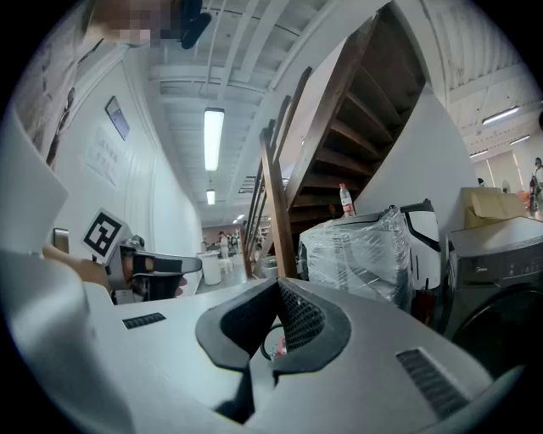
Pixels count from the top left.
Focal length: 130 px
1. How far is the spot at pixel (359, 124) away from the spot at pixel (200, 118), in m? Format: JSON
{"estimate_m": 1.88}
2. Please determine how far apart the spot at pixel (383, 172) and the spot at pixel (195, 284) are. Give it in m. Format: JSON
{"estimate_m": 3.99}
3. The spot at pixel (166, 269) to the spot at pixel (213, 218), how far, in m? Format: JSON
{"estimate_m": 4.81}
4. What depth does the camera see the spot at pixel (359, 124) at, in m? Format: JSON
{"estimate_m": 0.90}
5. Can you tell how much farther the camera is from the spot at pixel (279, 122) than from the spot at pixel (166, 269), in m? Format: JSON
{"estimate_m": 1.07}
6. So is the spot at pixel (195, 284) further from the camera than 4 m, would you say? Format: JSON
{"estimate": false}
